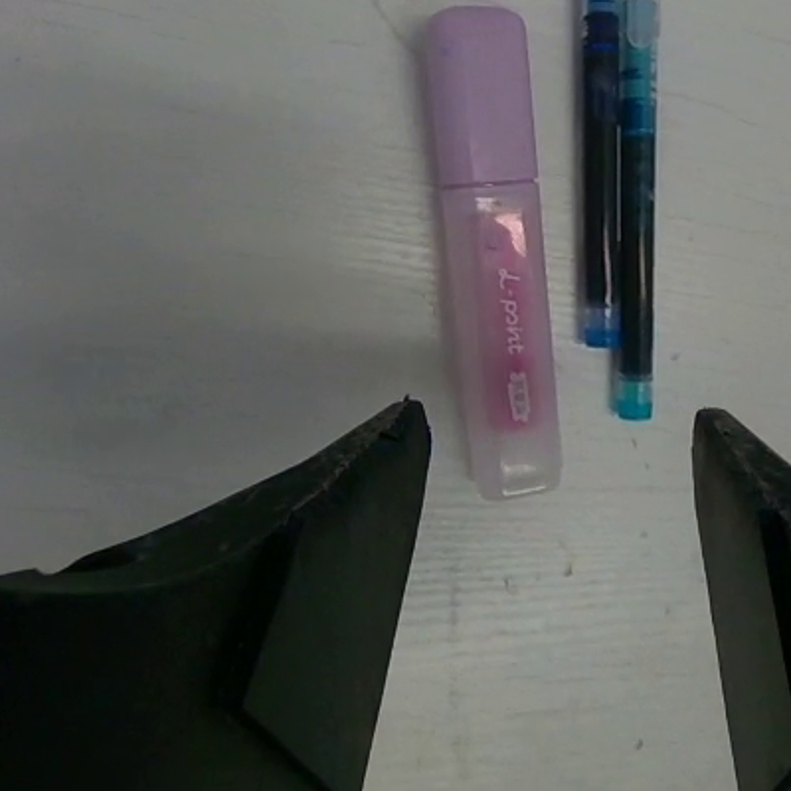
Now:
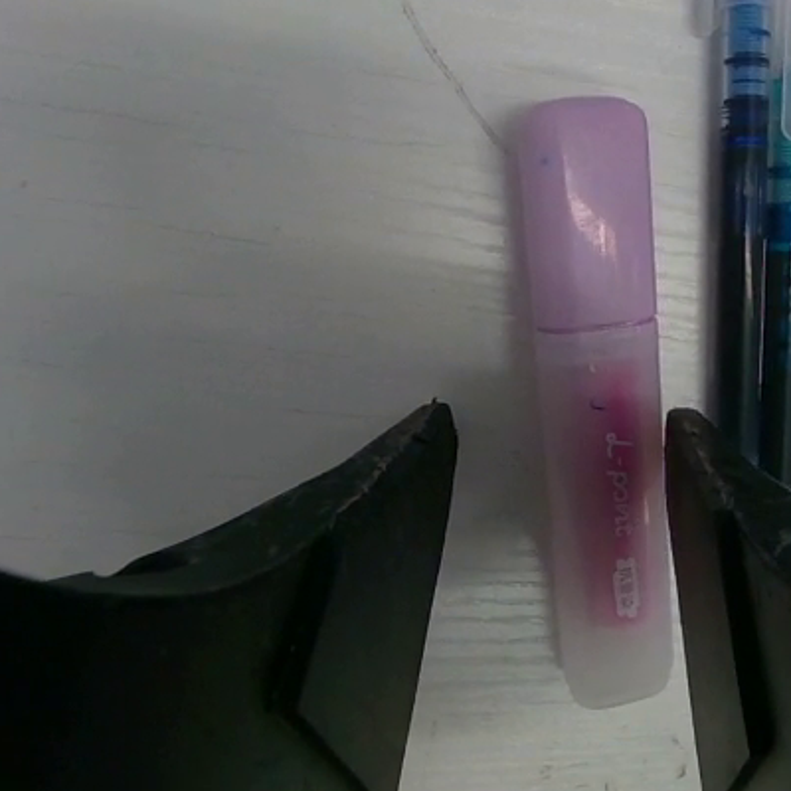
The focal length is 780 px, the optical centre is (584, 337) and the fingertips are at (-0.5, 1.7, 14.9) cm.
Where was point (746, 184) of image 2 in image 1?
[603, 82]
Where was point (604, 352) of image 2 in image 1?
[496, 204]
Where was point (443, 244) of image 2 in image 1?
[363, 123]
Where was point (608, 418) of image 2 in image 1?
[500, 256]
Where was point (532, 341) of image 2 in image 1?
[438, 197]
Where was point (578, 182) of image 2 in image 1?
[473, 71]
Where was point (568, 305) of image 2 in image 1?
[467, 166]
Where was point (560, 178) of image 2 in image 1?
[459, 67]
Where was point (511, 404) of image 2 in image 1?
[422, 256]
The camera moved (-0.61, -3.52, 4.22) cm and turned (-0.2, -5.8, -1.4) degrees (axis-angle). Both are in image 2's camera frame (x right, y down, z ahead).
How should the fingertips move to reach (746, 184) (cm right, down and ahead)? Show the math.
In image 1: (603, 82)
Lens distortion: small
With the camera's turn undone = (603, 82) rotated by (0.2, 5.8, 1.4) degrees = (689, 78)
Parallax in y = 78 - 184 = -106 px
Pixels from centre = 78 - 337 = -259 px
Depth = (focal length · move down - pixels from centre · move ahead) / parallax = (780 · (-3.52) - (-259) · 4.22) / (-106) = (-2745.6 - (-1092.98)) / (-106) = -1652.62 / (-106) = 15.6 cm
Right of the camera = (x - centre x) · depth / focal length = (746 - 584) · 15.6 / 780 = 3.2 cm
Down from the camera = (y - centre y) · depth / focal length = (184 - 337) · 15.6 / 780 = -3.1 cm
From the fingertips = (right, down, depth) - fingertips = (3.2, -3.1, 15.6) - (-0.5, 1.7, 14.9) = (3.7, -4.8, 0.7) cm
Between the fingers? no
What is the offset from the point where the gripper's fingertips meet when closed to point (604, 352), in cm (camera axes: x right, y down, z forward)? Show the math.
In image 1: (496, 204)
Lens distortion: small
With the camera's turn undone = (496, 204) rotated by (0.2, 5.8, 1.4) degrees = (579, 201)
Parallax in y = 201 - 352 = -151 px
Pixels from centre = 201 - 337 = -136 px
Depth = (focal length · move down - pixels from centre · move ahead) / parallax = (780 · (-3.52) - (-136) · 4.22) / (-151) = (-2745.6 - (-573.92)) / (-151) = -2171.68 / (-151) = 14.4 cm
Right of the camera = (x - centre x) · depth / focal length = (604 - 584) · 14.4 / 780 = 0.4 cm
Down from the camera = (y - centre y) · depth / focal length = (352 - 337) · 14.4 / 780 = 0.3 cm
From the fingertips = (right, down, depth) - fingertips = (0.4, 0.3, 14.4) - (-0.5, 1.7, 14.9) = (0.9, -1.4, -0.5) cm
Between the fingers? maybe
